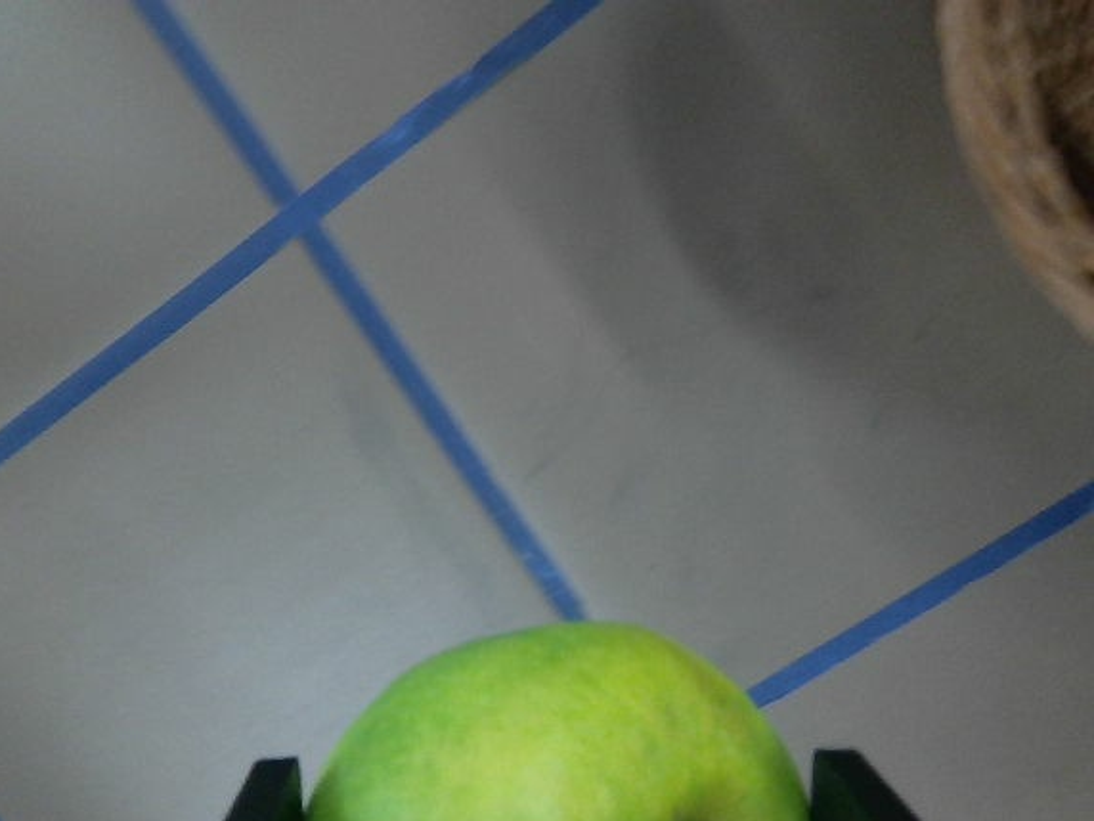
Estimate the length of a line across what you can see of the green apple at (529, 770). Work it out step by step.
Physical span ≈ 7.5 cm
Edges: (326, 770), (794, 770)
Span in pixels = 794 - 326 = 468 px
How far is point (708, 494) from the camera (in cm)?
31.7
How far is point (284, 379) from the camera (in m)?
0.312
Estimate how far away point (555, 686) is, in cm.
13.4
